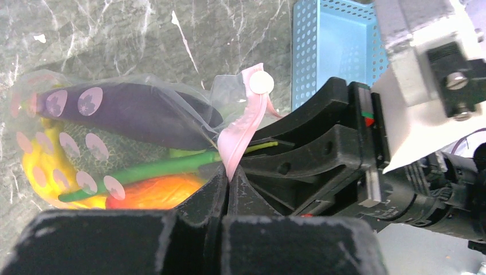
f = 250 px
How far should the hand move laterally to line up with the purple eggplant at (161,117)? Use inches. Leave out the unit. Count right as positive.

-2

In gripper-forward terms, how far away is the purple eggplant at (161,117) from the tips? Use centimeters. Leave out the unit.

6

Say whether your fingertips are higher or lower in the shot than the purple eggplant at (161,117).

lower

